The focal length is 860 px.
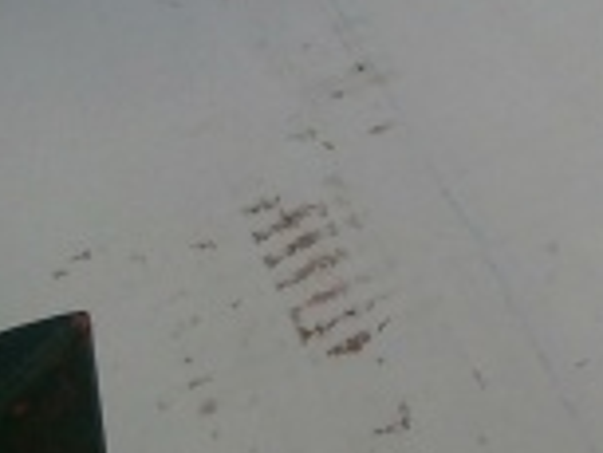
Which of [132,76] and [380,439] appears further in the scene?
[132,76]

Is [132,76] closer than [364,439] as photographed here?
No

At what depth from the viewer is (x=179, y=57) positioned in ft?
1.23

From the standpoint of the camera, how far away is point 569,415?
0.966 ft

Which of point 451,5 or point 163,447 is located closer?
point 163,447

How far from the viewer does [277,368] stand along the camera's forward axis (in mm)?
307

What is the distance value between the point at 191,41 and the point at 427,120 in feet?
0.35

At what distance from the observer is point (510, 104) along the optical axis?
0.36m

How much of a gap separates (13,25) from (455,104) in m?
0.19

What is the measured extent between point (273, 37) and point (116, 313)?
0.457 ft

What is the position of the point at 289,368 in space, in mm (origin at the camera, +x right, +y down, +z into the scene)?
(-3, 51, 307)

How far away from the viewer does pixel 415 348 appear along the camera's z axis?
12.15 inches

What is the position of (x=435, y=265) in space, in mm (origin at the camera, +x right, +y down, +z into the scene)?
(52, 15, 325)

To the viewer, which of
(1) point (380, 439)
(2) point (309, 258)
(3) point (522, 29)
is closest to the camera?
(1) point (380, 439)

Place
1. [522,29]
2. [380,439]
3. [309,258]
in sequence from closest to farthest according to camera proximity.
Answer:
1. [380,439]
2. [309,258]
3. [522,29]

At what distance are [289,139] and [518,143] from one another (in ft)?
0.31

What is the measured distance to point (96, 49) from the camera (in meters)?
0.38

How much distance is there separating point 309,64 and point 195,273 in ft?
0.35

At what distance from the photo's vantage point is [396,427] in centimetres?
29.5

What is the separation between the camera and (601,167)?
1.131ft

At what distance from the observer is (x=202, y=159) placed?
350 millimetres

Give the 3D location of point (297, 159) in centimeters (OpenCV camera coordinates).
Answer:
(0.0, -2.6, 34.9)

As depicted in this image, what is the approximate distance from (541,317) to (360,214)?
81 millimetres
